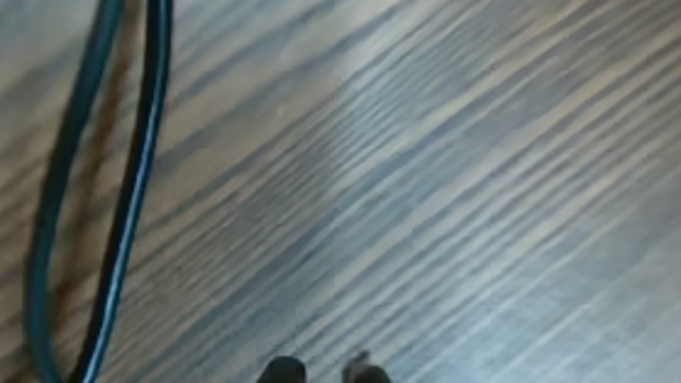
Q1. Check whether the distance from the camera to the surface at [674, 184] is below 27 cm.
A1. yes

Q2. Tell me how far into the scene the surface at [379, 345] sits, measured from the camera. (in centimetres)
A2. The depth of the surface at [379, 345] is 18.9 cm.

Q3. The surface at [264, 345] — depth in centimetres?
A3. In camera coordinates, the surface at [264, 345] has a depth of 18.4 cm.

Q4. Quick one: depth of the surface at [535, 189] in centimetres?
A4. The distance between the lens and the surface at [535, 189] is 18.9 cm.

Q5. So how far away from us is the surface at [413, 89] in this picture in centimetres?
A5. From the look of it, the surface at [413, 89] is 18.0 cm from the camera.

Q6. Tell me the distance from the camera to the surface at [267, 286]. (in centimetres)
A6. From the viewpoint of this photo, the surface at [267, 286] is 18.2 cm away.

